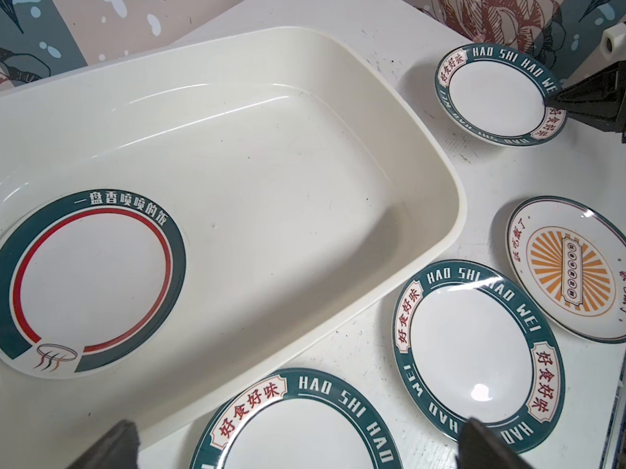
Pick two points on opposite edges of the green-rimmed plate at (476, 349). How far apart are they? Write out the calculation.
Actual span ≈ 17.9 cm
Edges: (393, 337), (563, 370)
Span in pixels = sqrt((563 - 393)^2 + (370 - 337)^2) = 173 px
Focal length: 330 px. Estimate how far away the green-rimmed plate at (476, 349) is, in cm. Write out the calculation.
Depth = focal length * actual span / span in pixels = 330 * 17.9 / 173 = 34.1 cm
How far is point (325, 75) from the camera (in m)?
0.433
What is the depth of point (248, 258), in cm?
36.0
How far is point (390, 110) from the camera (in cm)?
38.0
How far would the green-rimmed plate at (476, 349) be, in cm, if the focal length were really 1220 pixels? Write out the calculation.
Depth = focal length * actual span / span in pixels = 1220 * 17.9 / 173 = 126.2 cm
